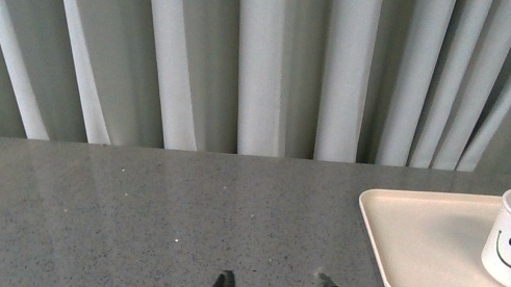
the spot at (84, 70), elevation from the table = 139 mm.
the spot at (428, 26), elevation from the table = 220 mm.
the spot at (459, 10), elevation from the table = 240 mm.
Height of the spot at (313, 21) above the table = 214 mm.
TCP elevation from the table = 236 mm.
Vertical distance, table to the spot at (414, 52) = 183 mm.
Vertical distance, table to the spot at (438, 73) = 154 mm.
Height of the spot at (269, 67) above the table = 151 mm.
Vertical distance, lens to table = 307 mm.
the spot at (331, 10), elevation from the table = 230 mm.
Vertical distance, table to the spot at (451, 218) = 0 mm.
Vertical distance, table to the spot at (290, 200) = 0 mm.
